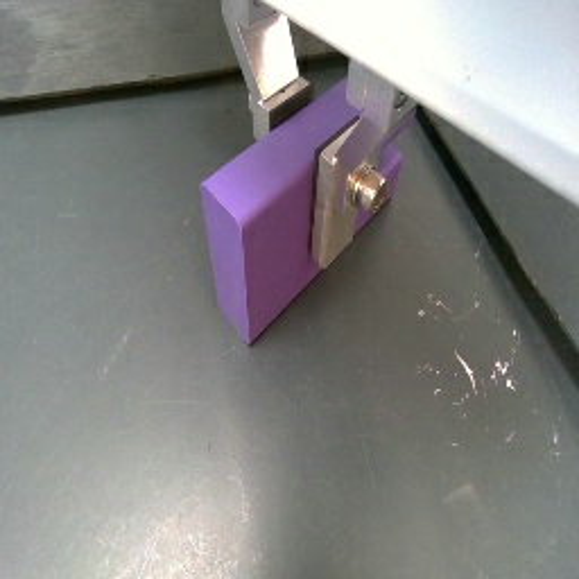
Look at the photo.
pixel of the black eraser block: no black eraser block visible
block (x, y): (272,245)
